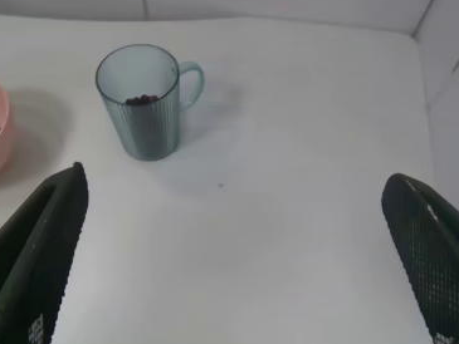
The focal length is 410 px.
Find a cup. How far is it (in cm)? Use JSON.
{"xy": [141, 119], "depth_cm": 40.2}
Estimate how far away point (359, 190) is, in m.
0.459
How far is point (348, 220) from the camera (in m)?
0.442
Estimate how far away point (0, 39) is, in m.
0.577
